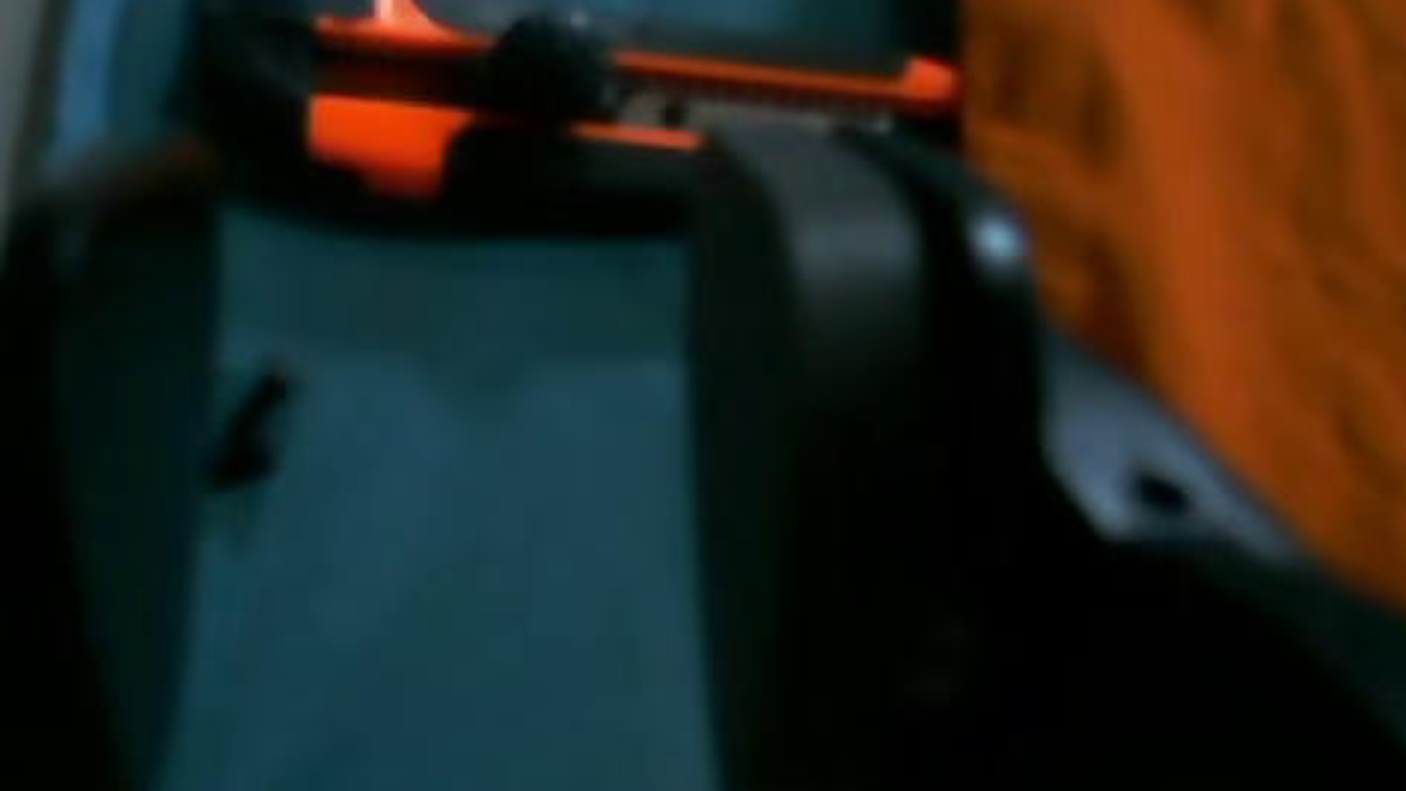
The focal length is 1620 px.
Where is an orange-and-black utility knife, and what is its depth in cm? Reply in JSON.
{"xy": [456, 96], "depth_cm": 27.6}
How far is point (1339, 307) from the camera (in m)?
0.294
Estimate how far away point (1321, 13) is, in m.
0.312
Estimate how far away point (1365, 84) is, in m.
0.309
